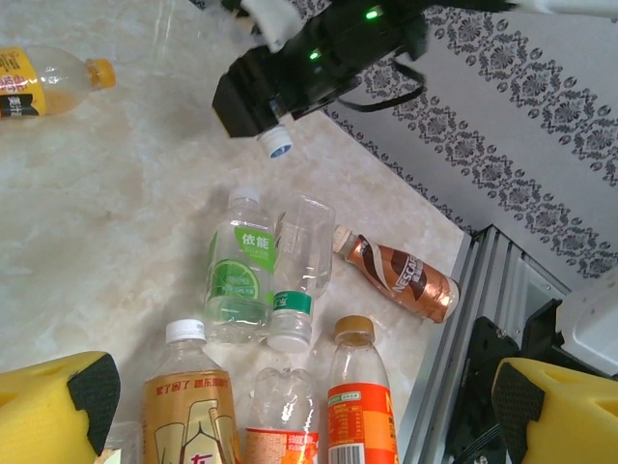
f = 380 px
Query: If x-coordinates increased from the right edge toward the left edge, would the orange-label bottle near x=359, y=407 have a lower x-coordinate than the gold tea bottle near x=188, y=407?
Result: yes
Query: Imagine a barrier running down the right edge of the frame. Which would be nearer to it sideways, the green-label bottle near x=239, y=275 or the orange-label bottle near x=359, y=407?
Result: the orange-label bottle
Query: Going from the top of the image toward the bottom, which do you get to later: the gold tea bottle near x=188, y=407 or the green-label bottle near x=239, y=275?
Result: the gold tea bottle
